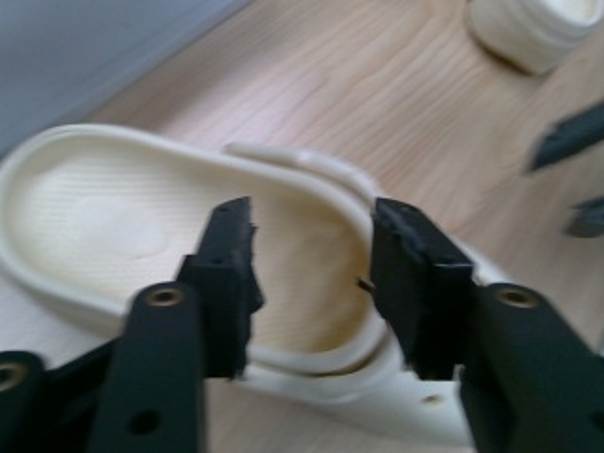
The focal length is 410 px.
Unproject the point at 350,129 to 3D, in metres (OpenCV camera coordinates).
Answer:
(0.031, -0.063, 0.270)

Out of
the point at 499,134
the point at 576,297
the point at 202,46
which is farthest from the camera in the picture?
the point at 499,134

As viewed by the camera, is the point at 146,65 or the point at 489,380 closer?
the point at 489,380

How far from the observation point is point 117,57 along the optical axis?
216 mm

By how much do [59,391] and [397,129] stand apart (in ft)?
0.861

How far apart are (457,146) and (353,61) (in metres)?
0.095

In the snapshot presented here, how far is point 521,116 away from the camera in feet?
1.097

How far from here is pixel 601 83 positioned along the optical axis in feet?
1.264

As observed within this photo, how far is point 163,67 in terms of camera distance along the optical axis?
0.774ft

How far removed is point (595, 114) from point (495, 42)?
18.4 cm

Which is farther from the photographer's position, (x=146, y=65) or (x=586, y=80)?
(x=586, y=80)

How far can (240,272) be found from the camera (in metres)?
0.079

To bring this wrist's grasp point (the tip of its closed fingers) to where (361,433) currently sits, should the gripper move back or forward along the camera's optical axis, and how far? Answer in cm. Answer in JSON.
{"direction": "forward", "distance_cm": 10.2}

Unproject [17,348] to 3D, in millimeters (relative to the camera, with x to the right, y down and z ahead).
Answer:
(-125, 54, 170)

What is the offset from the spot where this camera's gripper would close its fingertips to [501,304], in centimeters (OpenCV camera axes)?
(3.3, 1.2, -3.9)

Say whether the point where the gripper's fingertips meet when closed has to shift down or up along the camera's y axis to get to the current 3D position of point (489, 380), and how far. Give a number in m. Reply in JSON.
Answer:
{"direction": "down", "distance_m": 0.024}

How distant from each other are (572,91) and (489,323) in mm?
382

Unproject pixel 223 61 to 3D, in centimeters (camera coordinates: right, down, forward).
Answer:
(-4.9, -10.3, 25.2)

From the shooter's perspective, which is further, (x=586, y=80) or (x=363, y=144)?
(x=586, y=80)

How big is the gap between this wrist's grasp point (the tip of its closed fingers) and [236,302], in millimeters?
40

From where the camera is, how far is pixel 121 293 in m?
0.181

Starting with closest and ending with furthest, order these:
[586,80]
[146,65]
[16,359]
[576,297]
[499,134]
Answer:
[16,359] → [146,65] → [576,297] → [499,134] → [586,80]

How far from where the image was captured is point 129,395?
0.167 feet

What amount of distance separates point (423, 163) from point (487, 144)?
63mm

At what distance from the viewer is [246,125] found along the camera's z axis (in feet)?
0.800

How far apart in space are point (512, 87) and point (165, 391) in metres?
0.368

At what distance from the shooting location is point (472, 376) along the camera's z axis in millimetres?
75
